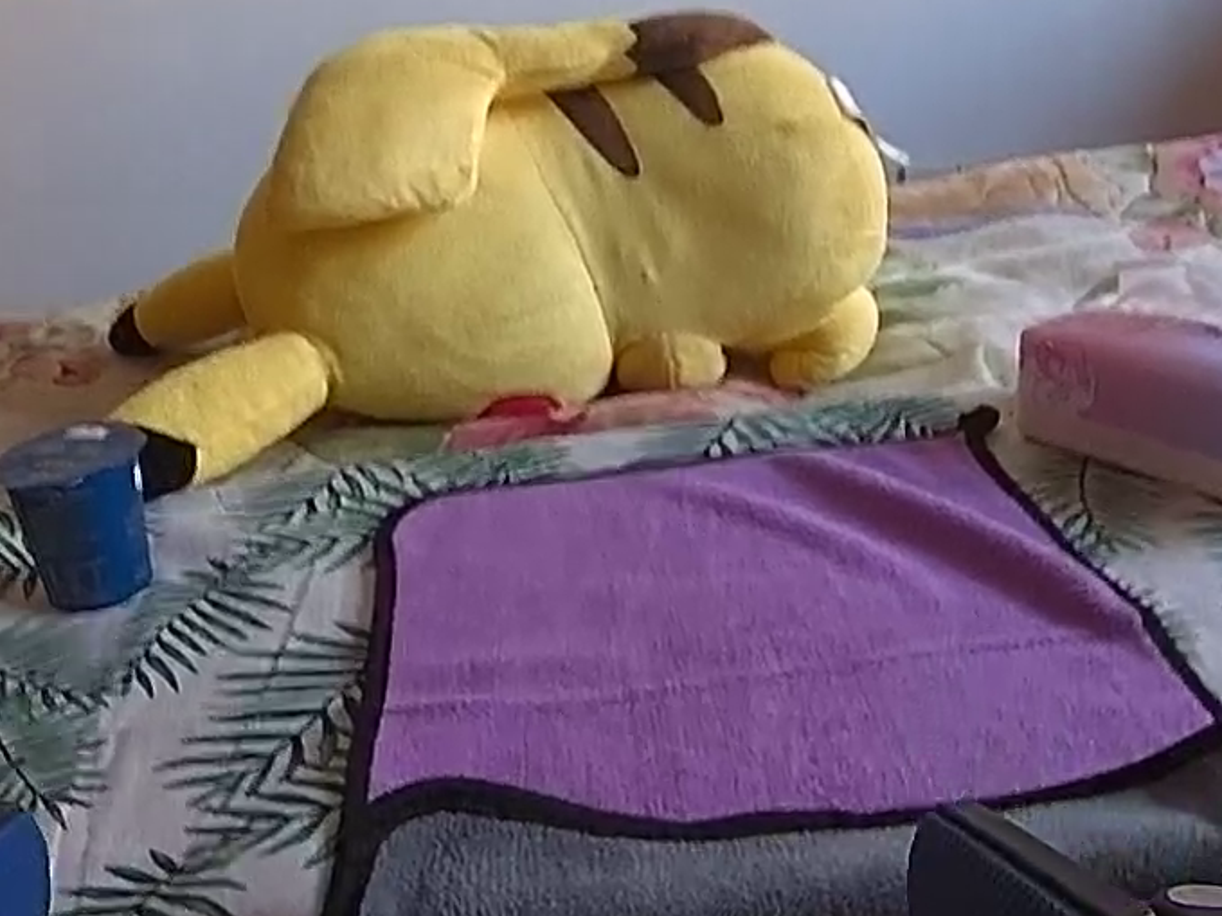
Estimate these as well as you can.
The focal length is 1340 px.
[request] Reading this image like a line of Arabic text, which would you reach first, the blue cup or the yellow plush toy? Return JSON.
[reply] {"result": "the yellow plush toy"}
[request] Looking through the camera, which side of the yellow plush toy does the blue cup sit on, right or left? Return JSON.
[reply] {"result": "left"}
